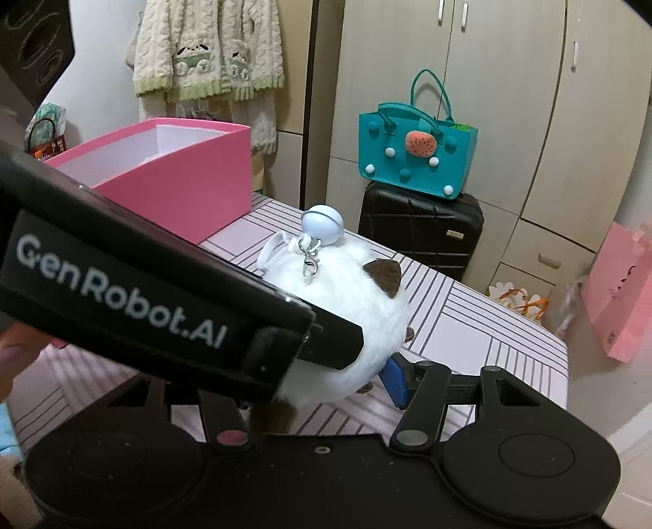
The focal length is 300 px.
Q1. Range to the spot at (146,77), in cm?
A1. 63.9 cm from the camera.

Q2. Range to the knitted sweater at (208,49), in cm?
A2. 71.3 cm from the camera.

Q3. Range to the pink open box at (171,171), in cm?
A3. 23.8 cm from the camera.

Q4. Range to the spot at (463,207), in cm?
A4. 76.5 cm from the camera.

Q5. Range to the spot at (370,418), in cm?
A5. 18.4 cm from the camera.

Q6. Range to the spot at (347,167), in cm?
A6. 103.5 cm from the camera.

